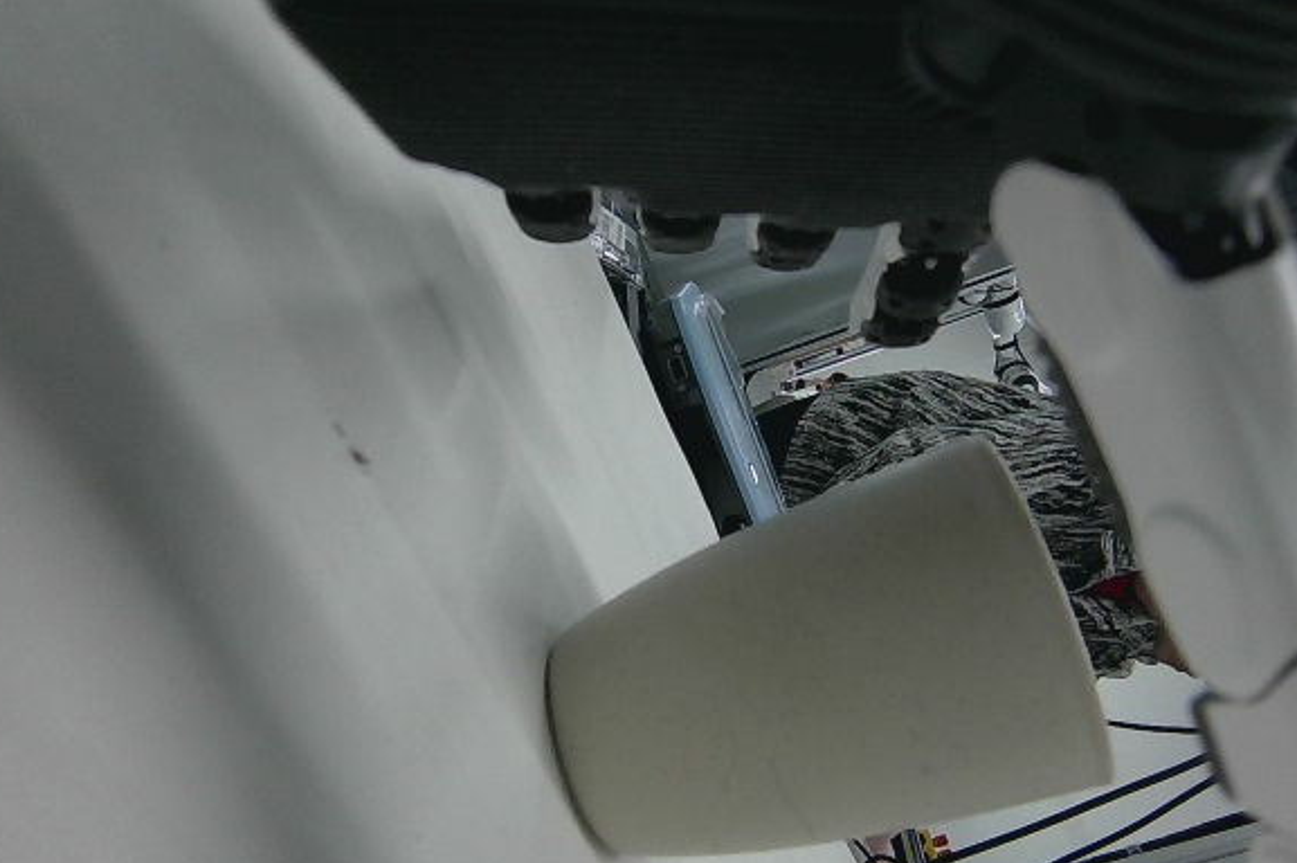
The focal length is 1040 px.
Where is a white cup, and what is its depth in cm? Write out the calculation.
Position in the image: (857, 668)
Edge pixels: (556, 730), (1067, 602)
Size in pixels = √((1067 − 556)² + (730 − 602)²) = 527 px
Real size ≈ 10.6 cm
Distance = focal length × real size / size in pixels = 1040 × 10.6 / 527 = 20.9 cm
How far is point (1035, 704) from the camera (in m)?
0.190
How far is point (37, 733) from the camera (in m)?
0.094
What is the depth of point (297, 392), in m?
0.163
